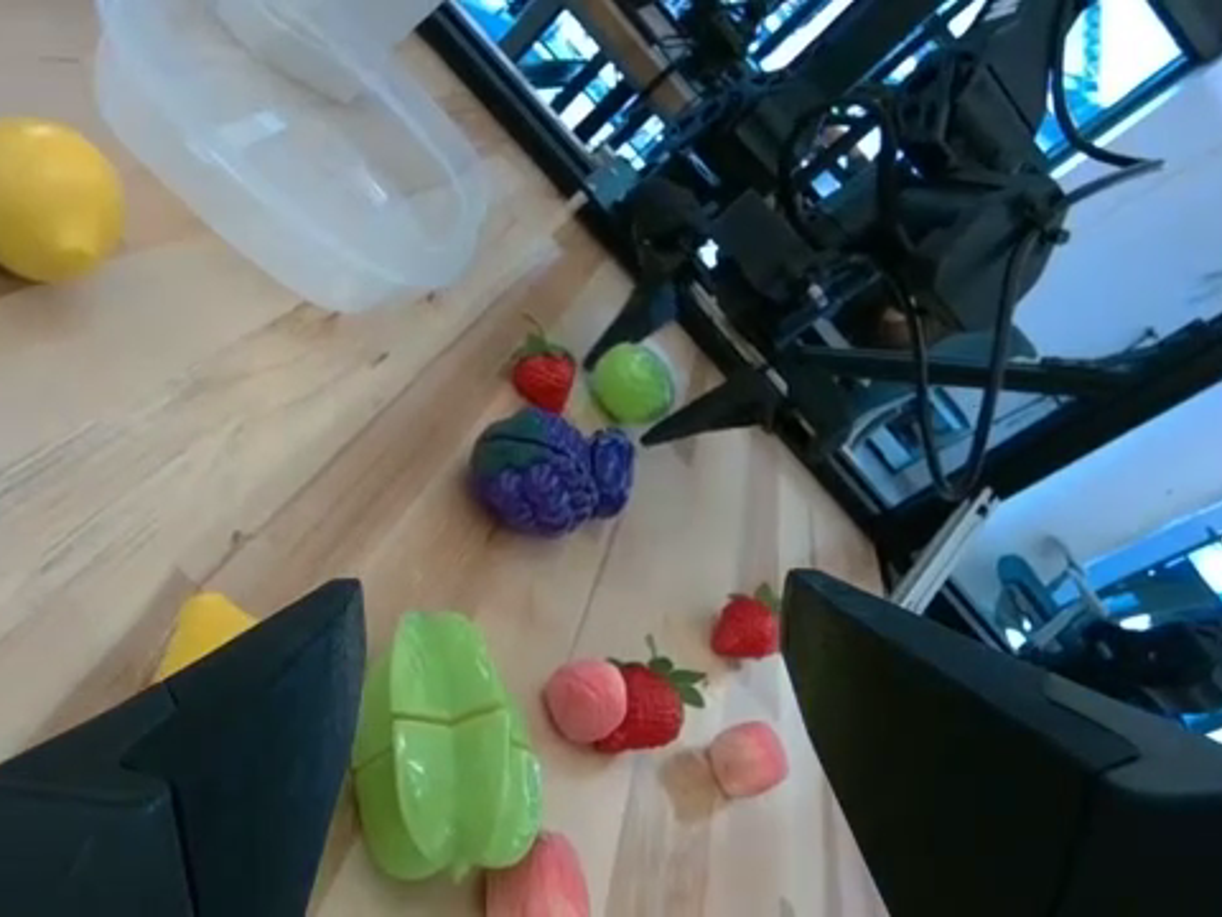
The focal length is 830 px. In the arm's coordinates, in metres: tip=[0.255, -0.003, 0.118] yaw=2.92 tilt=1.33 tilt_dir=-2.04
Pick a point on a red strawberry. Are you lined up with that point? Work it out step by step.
Red strawberry: pixel (658, 683)
Spot straight below the gripper: (105, 906)
Error right in the image ~ 0.161 m
Error up in the image ~ 0.116 m
Image right, in the arm's axes = (cos(yaw), sin(yaw)) = (cos(2.92), sin(2.92)) = (-0.976, 0.220)
Image up, in the arm's axes = (-sin(yaw), cos(yaw)) = (-0.220, -0.976)
Move = error right * image right + error up * image up = 0.161 * (-0.976, 0.220) + 0.116 * (-0.220, -0.976) = (-0.183, -0.078) m
New position = tip + move = (0.255, -0.003) + (-0.183, -0.078) = (0.072, -0.081) m
Length of the move = sqrt((-0.183)**2 + (-0.078)**2) = 0.199 m
Lined up (within 0.02 m)? 0.199 >= 0.02, so no
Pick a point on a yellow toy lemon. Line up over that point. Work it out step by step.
Yellow toy lemon: pixel (36, 194)
Spot straight below the gripper: (105, 906)
Error right in the image ~ -0.096 m
Error up in the image ~ 0.145 m
Image right, in the arm's axes = (cos(yaw), sin(yaw)) = (cos(2.92), sin(2.92)) = (-0.976, 0.220)
Image up, in the arm's axes = (-sin(yaw), cos(yaw)) = (-0.220, -0.976)
Move = error right * image right + error up * image up = -0.096 * (-0.976, 0.220) + 0.145 * (-0.220, -0.976) = (0.062, -0.163) m
New position = tip + move = (0.255, -0.003) + (0.062, -0.163) = (0.317, -0.166) m
Length of the move = sqrt(0.062**2 + (-0.163)**2) = 0.174 m
Lined up before moving (within 0.02 m)? 0.174 >= 0.02, so no
